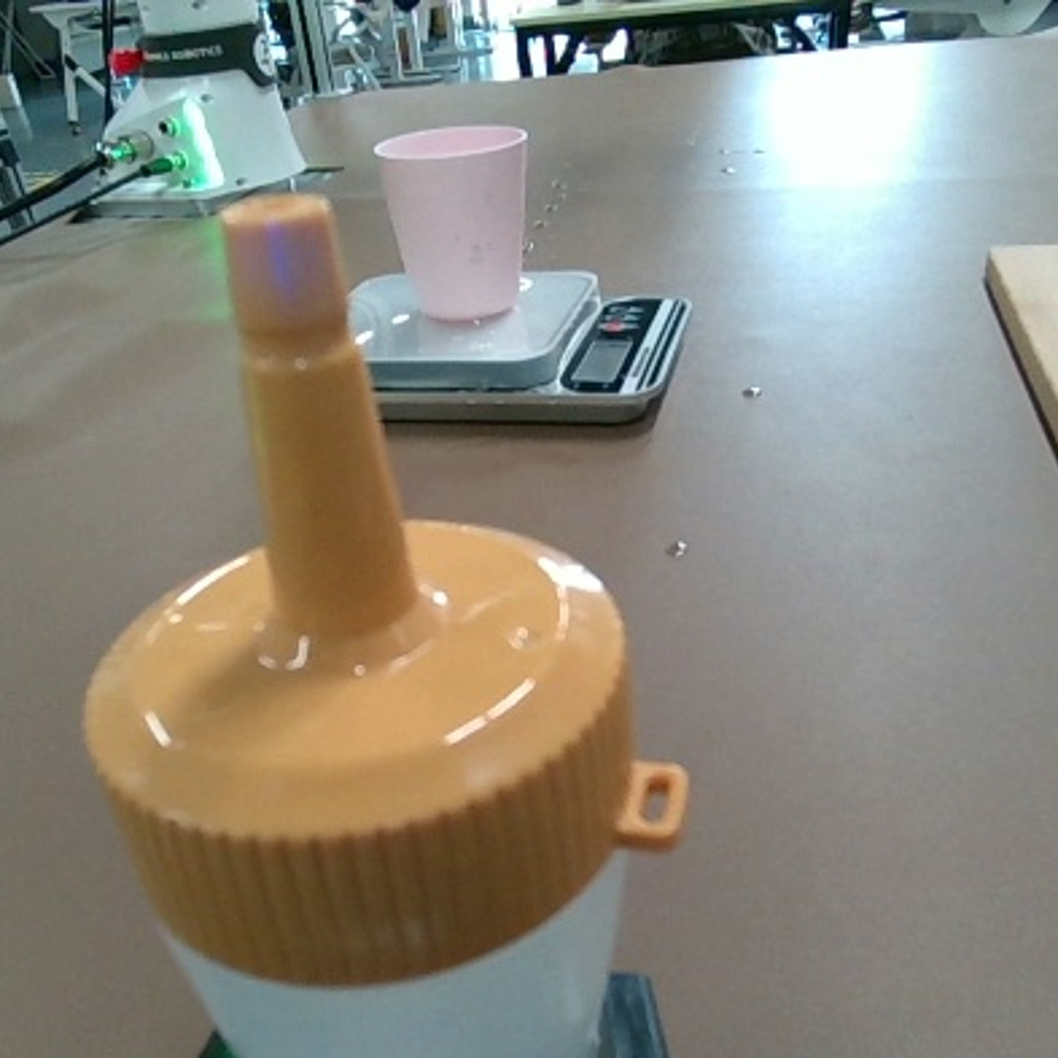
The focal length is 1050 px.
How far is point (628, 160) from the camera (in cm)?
102.2
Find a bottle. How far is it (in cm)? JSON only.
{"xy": [359, 738], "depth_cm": 8.2}
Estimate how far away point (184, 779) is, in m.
0.08
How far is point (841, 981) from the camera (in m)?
0.25
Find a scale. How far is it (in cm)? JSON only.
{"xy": [566, 356], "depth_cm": 54.1}
